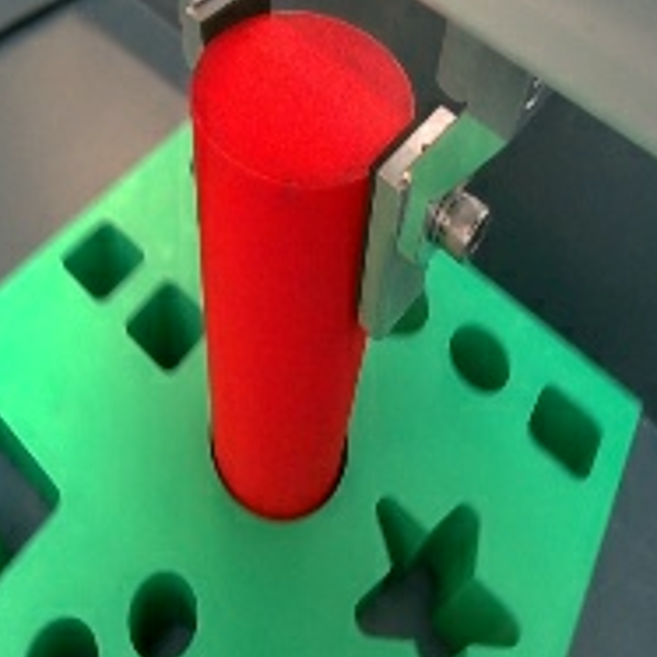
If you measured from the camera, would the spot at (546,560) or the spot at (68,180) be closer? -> the spot at (546,560)
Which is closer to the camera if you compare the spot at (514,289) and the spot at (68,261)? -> the spot at (68,261)
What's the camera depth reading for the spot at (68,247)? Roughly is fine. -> roughly 23 cm
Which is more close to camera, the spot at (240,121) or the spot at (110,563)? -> the spot at (240,121)
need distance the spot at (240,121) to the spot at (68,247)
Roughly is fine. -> roughly 15 cm
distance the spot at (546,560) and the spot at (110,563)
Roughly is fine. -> roughly 15 cm
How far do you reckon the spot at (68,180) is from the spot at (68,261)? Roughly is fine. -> roughly 10 cm
